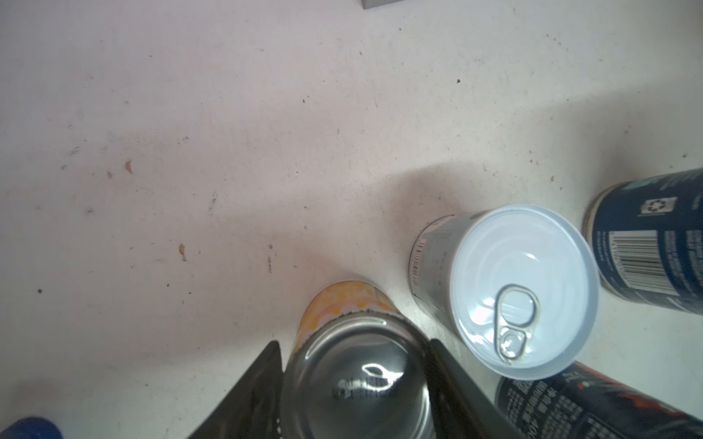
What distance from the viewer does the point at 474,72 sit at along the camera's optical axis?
186 mm

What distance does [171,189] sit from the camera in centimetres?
16.3

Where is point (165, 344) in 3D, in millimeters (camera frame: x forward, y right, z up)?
(156, -120, -77)

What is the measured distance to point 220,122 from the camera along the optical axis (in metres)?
0.168

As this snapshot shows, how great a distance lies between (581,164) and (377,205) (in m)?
0.162

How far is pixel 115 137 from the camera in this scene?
16.3cm

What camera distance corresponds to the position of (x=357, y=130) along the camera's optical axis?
0.575ft

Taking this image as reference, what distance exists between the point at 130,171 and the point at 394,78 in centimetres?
19.1

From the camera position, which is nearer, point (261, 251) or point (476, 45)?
point (261, 251)

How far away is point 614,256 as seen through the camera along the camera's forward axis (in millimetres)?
165

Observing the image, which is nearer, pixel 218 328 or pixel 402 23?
pixel 218 328

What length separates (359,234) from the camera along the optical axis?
0.559 feet

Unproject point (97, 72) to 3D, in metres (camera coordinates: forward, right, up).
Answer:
(0.165, -0.173, 0.090)

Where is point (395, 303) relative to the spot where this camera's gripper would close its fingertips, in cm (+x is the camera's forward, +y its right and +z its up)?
(7.5, 3.0, -0.6)

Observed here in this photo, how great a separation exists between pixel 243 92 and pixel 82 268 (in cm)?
14.7

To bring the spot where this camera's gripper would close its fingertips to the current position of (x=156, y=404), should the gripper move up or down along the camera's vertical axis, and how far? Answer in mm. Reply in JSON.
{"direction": "down", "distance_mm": 60}

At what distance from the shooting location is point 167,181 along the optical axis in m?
0.163

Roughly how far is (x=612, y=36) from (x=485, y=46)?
11.0 centimetres

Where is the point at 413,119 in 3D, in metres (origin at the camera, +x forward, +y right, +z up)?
(0.179, 0.044, 0.065)

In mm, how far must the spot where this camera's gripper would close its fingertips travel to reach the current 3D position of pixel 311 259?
81

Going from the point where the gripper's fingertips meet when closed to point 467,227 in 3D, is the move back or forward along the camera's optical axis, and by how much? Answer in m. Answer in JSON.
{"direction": "forward", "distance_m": 0.023}

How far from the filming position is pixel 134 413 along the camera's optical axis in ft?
0.499

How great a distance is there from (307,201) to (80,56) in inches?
6.98

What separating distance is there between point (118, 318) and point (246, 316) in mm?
79
